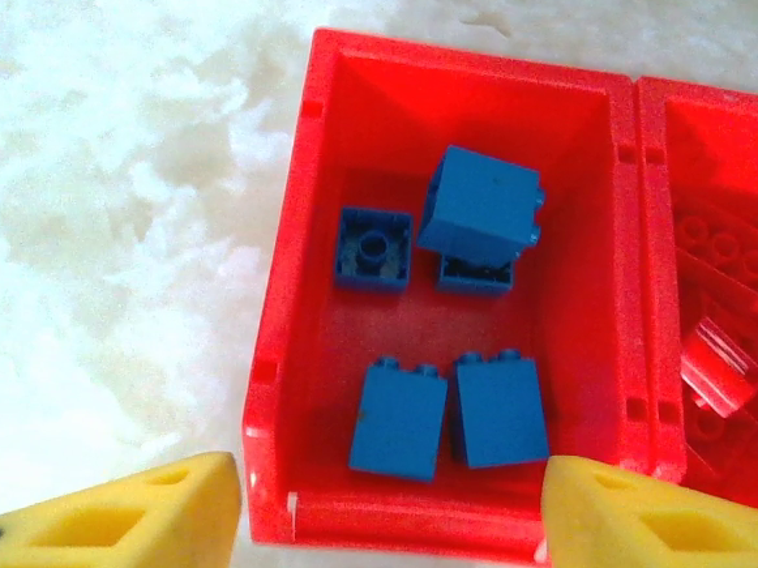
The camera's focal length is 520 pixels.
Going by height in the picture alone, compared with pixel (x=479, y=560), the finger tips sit higher.
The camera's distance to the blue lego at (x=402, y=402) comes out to 19 cm.
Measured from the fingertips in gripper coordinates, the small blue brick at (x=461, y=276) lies 3 cm to the right, 2 cm down and 14 cm forward.
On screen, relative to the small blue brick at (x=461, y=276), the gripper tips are lower.
